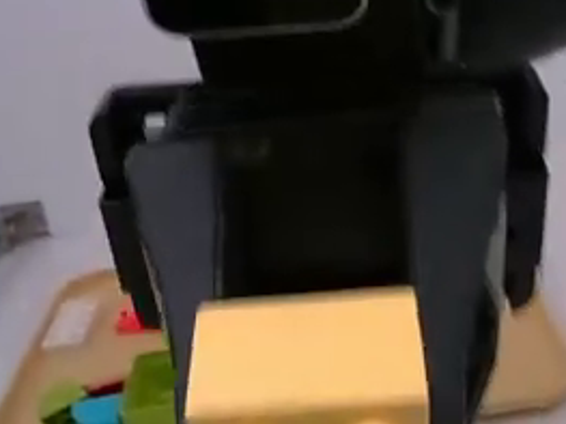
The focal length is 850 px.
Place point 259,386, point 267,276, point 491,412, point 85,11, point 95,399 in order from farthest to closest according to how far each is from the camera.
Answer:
point 85,11 → point 95,399 → point 491,412 → point 267,276 → point 259,386

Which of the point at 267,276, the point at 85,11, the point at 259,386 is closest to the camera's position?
the point at 259,386

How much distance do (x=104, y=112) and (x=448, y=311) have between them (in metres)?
0.091

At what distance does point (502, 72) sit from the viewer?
18.7cm

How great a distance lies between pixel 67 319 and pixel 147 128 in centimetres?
53.2

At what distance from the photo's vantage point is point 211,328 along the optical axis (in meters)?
0.119

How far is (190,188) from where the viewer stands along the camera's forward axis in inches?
6.37

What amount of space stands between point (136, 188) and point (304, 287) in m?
0.047

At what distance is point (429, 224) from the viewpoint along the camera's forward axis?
0.150 m

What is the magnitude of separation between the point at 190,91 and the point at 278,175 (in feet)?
0.102

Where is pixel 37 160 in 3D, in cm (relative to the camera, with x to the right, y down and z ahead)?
(-24.6, -5.2, 86.7)

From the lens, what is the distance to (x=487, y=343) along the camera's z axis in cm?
17.2

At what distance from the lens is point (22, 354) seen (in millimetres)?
674

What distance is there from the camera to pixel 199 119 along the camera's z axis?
0.177 meters

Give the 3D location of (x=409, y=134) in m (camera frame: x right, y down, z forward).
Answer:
(0.025, -0.015, 0.164)

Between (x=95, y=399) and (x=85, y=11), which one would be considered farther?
(x=85, y=11)

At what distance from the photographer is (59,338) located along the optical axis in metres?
0.666

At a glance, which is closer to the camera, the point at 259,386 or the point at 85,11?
the point at 259,386

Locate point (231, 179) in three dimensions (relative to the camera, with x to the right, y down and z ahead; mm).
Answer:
(-10, -7, 172)

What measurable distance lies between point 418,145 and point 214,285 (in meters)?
0.048

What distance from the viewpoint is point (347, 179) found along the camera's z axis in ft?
0.578

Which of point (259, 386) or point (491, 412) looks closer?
point (259, 386)

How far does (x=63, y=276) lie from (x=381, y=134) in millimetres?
665
